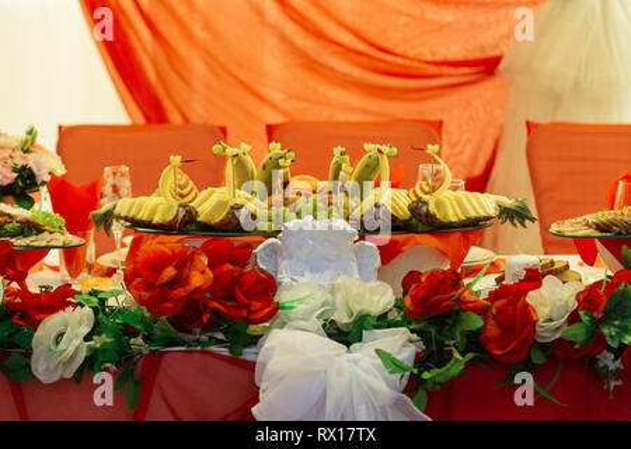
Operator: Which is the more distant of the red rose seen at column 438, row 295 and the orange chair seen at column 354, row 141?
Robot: the orange chair
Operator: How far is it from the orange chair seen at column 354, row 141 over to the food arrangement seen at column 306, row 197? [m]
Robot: 1.22 metres
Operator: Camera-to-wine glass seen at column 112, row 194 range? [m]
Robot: 2.62 metres
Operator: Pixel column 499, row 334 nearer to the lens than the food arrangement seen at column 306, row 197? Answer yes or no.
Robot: yes
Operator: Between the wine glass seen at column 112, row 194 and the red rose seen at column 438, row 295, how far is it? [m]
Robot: 0.96 metres
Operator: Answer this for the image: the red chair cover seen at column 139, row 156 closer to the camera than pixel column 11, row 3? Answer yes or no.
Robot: yes
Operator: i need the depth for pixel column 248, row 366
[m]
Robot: 1.92 metres
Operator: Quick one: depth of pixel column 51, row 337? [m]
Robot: 1.91 metres
